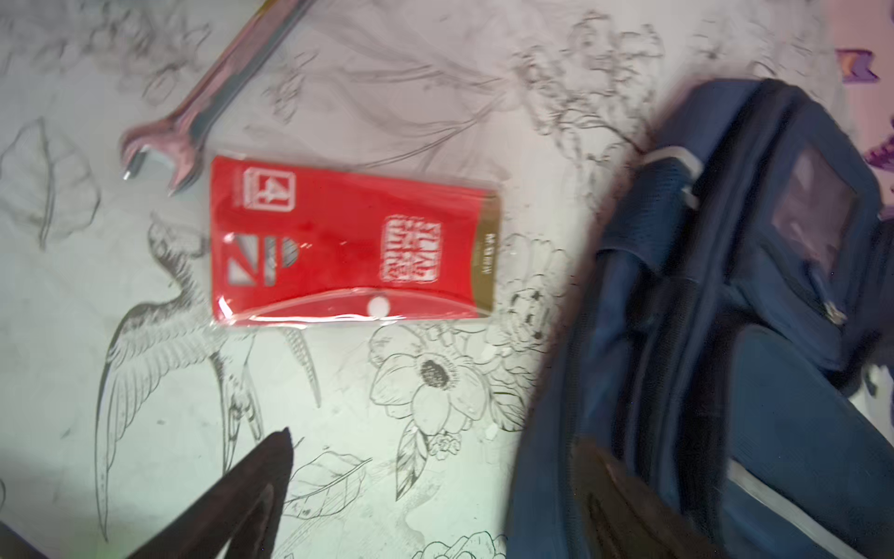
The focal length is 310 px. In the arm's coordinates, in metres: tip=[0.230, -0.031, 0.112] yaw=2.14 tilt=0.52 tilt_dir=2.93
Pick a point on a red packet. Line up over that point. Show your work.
Red packet: pixel (330, 245)
Going straight down, the gripper lands at: (362, 344)
Offset right in the picture ≈ -0.017 m
Offset up in the picture ≈ 0.056 m
Picture right, in the arm's axes = (cos(yaw), sin(yaw)) = (cos(2.14), sin(2.14)) = (-0.539, 0.842)
Picture up, in the arm's axes = (-sin(yaw), cos(yaw)) = (-0.842, -0.539)
Move = offset right × picture right + offset up × picture up = -0.017 × (-0.539, 0.842) + 0.056 × (-0.842, -0.539) = (-0.038, -0.044) m
Target = tip + move = (0.230, -0.031) + (-0.038, -0.044) = (0.192, -0.075) m
Length of the move = √((-0.038)² + (-0.044)²) = 0.058 m
Lined up before moving (within 0.02 m)? 0.058 ≥ 0.02, so no
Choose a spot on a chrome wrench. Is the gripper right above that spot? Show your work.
Chrome wrench: pixel (175, 136)
Going straight down, the gripper lands at: (362, 344)
Offset right in the picture ≈ -0.084 m
Offset up in the picture ≈ 0.105 m
Picture right, in the arm's axes = (cos(yaw), sin(yaw)) = (cos(2.14), sin(2.14)) = (-0.539, 0.842)
Picture up, in the arm's axes = (-sin(yaw), cos(yaw)) = (-0.842, -0.539)
Move = offset right × picture right + offset up × picture up = -0.084 × (-0.539, 0.842) + 0.105 × (-0.842, -0.539) = (-0.043, -0.127) m
Target = tip + move = (0.230, -0.031) + (-0.043, -0.127) = (0.187, -0.158) m
Length of the move = √((-0.043)² + (-0.127)²) = 0.134 m
Lined up (within 0.02 m)? 0.134 ≥ 0.02, so no
